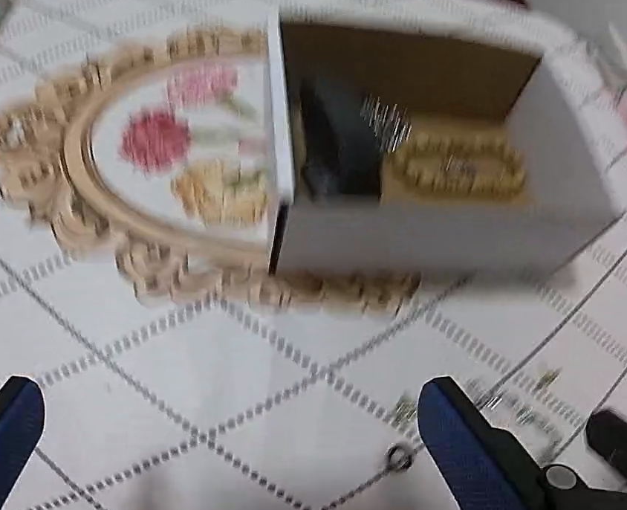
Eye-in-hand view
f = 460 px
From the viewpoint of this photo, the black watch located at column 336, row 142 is 21.6 centimetres away.
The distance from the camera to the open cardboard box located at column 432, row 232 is 19.8 centimetres.
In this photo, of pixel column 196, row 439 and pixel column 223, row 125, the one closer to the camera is pixel column 196, row 439.
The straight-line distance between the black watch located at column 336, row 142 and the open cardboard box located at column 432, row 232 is 6.3 centimetres.
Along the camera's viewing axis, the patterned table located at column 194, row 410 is 19.7 centimetres out.
